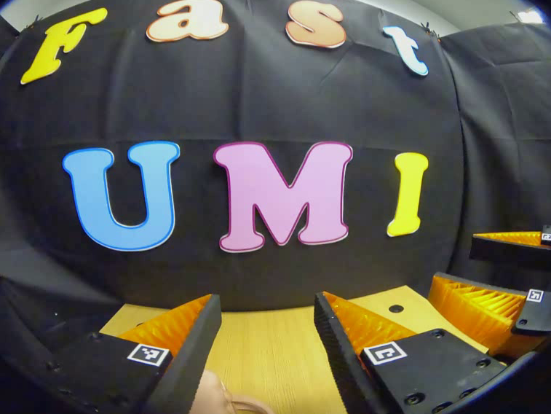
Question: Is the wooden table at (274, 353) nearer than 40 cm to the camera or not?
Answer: No

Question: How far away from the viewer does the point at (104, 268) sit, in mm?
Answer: 583 mm

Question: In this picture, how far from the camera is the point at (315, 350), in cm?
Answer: 52.0 cm

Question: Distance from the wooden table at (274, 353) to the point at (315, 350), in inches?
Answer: 4.3 in

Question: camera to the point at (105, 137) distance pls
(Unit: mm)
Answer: 483 mm

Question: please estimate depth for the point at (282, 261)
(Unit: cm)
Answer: 64.7 cm

